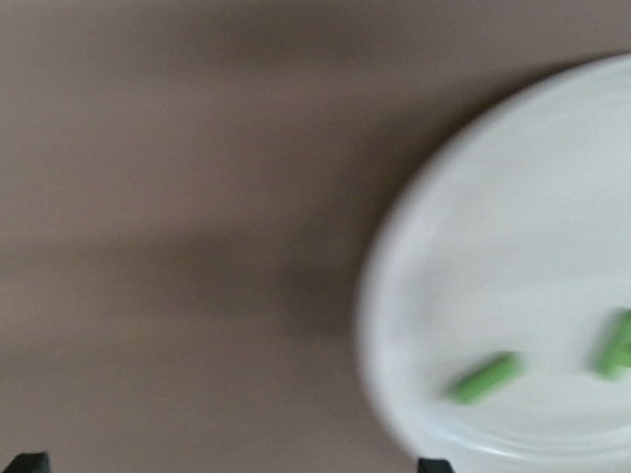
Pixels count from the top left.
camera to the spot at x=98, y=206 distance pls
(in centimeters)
Maybe 24.3 centimeters.
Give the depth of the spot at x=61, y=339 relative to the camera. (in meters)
Estimated at 0.269 meters.
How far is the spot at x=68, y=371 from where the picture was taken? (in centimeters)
The spot at x=68, y=371 sits about 27.7 centimeters away.
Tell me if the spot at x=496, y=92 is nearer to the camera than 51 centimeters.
yes
